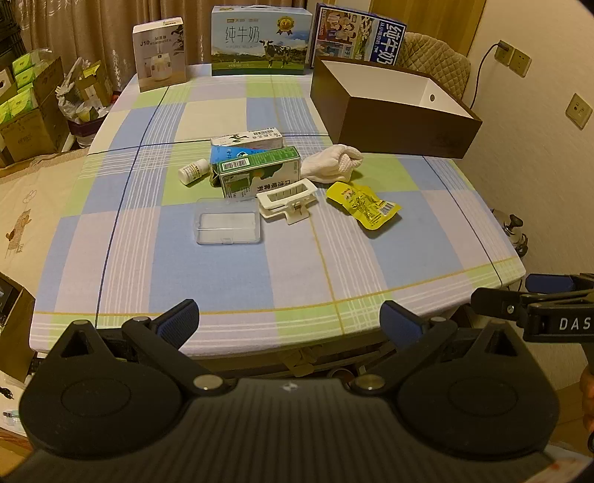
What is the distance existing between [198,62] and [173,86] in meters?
0.99

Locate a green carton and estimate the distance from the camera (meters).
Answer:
(259,171), 0.371 meters

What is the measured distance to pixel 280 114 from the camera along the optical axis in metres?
0.57

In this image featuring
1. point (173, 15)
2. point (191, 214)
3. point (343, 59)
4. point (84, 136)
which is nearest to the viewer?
point (191, 214)

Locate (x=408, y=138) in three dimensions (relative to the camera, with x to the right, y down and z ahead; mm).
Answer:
(237, -197, 501)

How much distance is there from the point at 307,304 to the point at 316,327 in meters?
0.03

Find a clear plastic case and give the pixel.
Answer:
[228,220]

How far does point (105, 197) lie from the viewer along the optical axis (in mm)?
382

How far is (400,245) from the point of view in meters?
0.38

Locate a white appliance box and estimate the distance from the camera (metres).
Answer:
(160,51), 0.537 metres

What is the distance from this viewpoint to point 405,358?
69mm

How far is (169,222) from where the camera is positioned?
0.37 m

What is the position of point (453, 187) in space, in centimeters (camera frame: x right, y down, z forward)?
(33.3, -10.0, 49.1)

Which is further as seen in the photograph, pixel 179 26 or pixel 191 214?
pixel 179 26

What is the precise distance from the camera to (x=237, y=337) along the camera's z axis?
282 mm

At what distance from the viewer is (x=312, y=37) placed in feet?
2.31

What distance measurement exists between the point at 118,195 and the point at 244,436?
0.45 meters

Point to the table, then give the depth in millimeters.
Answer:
(222,282), 321 millimeters

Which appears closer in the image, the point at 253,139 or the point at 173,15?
the point at 253,139

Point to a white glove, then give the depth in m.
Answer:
[332,163], 0.403 m

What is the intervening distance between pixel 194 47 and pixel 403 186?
1.53 metres

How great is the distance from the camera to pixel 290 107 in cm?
60.1

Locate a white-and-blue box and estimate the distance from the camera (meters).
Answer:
(246,139), 0.465 meters
